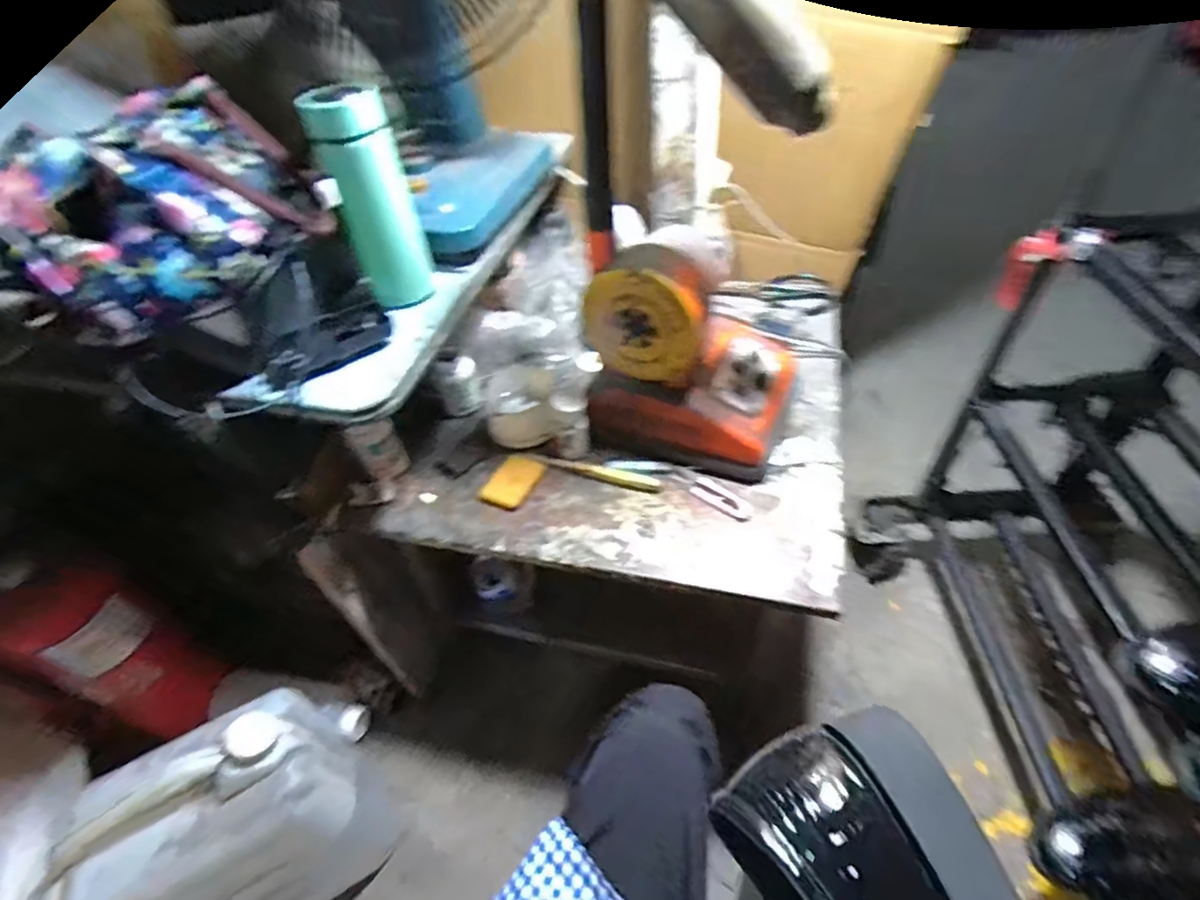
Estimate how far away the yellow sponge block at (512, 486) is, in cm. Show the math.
Opposite edges: (531, 457), (494, 506)
True size parallel to the image plane ≈ 7.2 cm
Size in pixels = sqrt((531 - 494)^2 + (506 - 457)^2) = 61 px
Focal length ≈ 590 px
Depth = focal length * true size / size in pixels = 590 * 7.2 / 61 = 69.6 cm
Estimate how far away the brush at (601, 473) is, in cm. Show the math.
Opposite edges: (525, 456), (660, 488)
True size parallel to the image plane ≈ 16.4 cm
Size in pixels = sqrt((660 - 525)^2 + (488 - 456)^2) = 139 px
Depth = focal length * true size / size in pixels = 590 * 16.4 / 139 = 69.6 cm
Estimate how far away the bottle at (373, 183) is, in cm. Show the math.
Opposite edges: (332, 84), (410, 307)
True size parallel to the image plane ≈ 23.0 cm
Size in pixels = sqrt((410 - 332)^2 + (307 - 84)^2) = 236 px
Depth = focal length * true size / size in pixels = 590 * 23.0 / 236 = 57.5 cm
